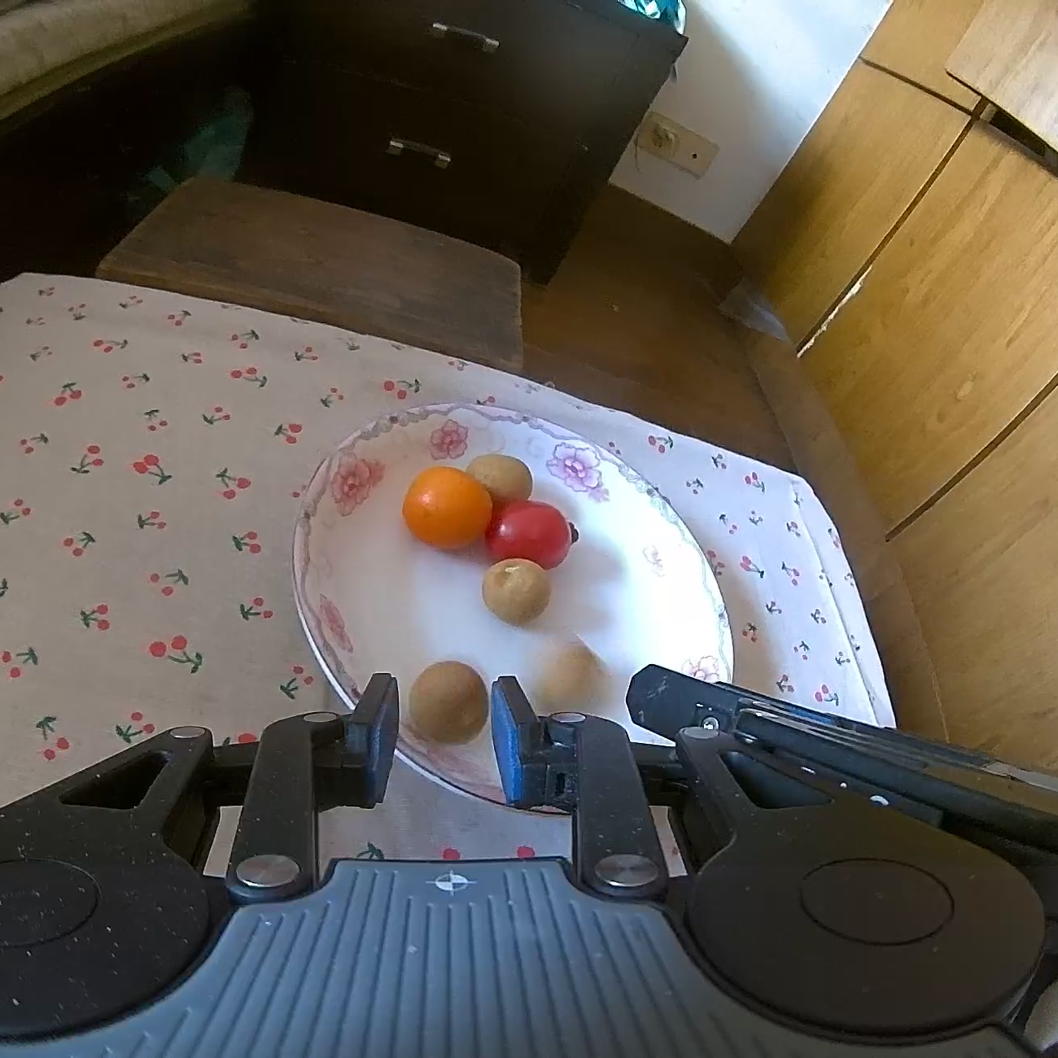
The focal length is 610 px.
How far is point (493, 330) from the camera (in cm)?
37.7
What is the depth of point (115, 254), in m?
0.307
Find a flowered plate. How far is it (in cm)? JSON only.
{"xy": [685, 570], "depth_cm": 26.8}
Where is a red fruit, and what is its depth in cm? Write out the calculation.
Pixel: (528, 534)
Opposite edges: (490, 525), (573, 542)
Apparent size = √((573 − 490)² + (542 − 525)²) = 85 px
Actual size ≈ 3.6 cm
Depth = focal length × actual size / apparent size = 610 × 3.6 / 85 = 25.8 cm
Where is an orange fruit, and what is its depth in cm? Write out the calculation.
Pixel: (447, 507)
Opposite edges: (405, 493), (489, 524)
Apparent size = √((489 − 405)² + (524 − 493)²) = 90 px
Actual size ≈ 3.6 cm
Depth = focal length × actual size / apparent size = 610 × 3.6 / 90 = 24.4 cm
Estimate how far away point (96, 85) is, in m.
0.319
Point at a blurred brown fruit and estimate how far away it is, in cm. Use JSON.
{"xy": [571, 674], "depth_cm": 22.6}
